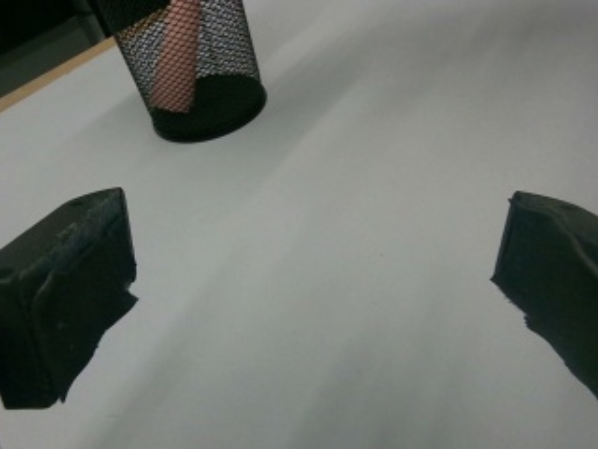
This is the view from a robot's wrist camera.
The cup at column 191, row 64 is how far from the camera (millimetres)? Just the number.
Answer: 245
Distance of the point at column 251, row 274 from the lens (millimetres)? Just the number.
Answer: 179
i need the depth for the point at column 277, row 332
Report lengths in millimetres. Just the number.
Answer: 157
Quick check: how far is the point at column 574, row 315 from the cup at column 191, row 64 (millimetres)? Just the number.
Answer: 237
